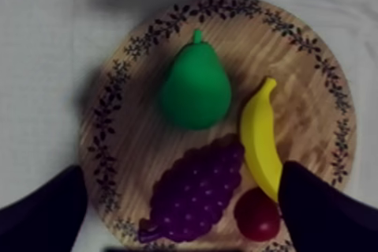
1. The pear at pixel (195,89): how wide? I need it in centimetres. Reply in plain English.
The pear at pixel (195,89) is approximately 5.7 centimetres in width.
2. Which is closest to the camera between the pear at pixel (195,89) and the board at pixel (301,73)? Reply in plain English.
Between the pear at pixel (195,89) and the board at pixel (301,73), the one that comes first in depth is the pear.
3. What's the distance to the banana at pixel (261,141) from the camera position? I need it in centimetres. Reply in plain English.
The z-distance from the camera to the banana at pixel (261,141) is 28.3 centimetres.
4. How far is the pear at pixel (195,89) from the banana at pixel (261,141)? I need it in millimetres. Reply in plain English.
The vector from the pear at pixel (195,89) to the banana at pixel (261,141) has a length of 86 millimetres.
